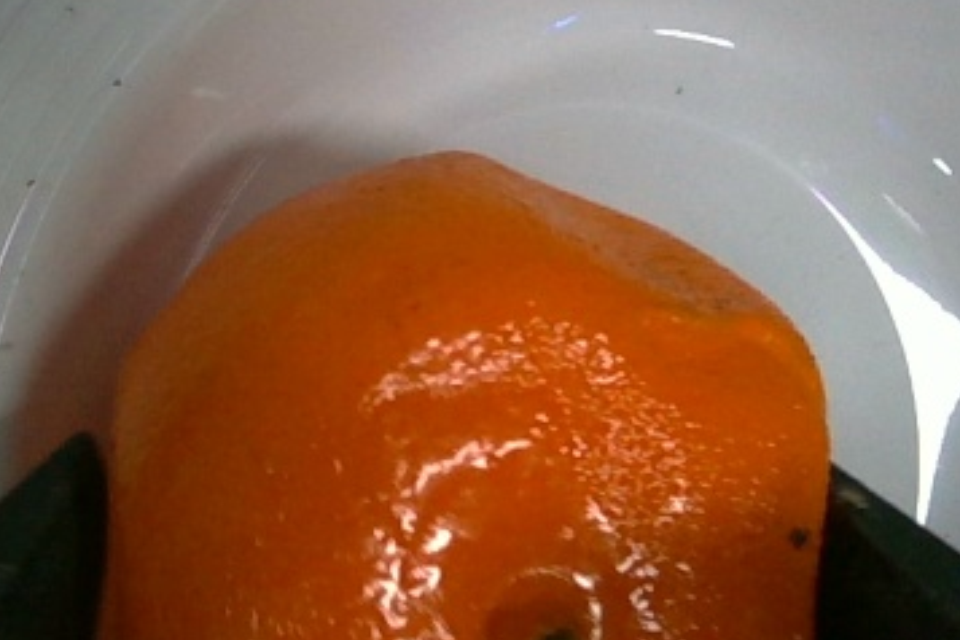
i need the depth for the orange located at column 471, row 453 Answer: 8.1cm
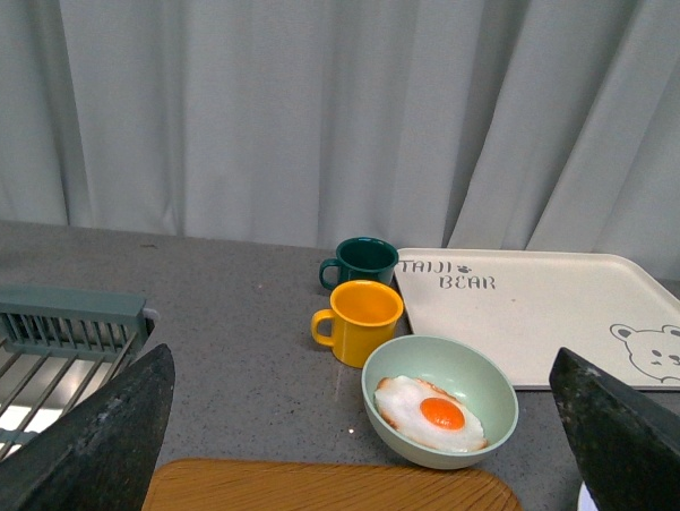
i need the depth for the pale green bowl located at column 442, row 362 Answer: 44.5cm
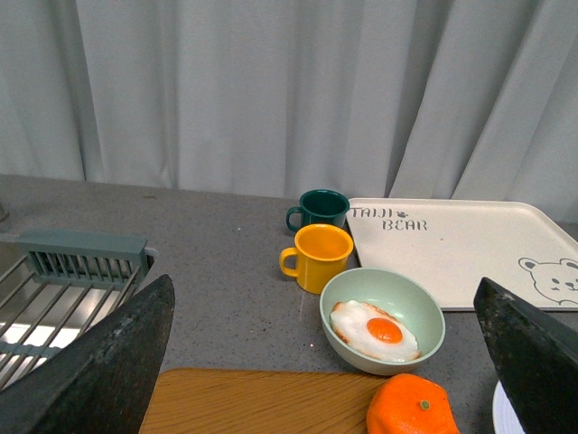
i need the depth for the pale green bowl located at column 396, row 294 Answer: 43.8cm
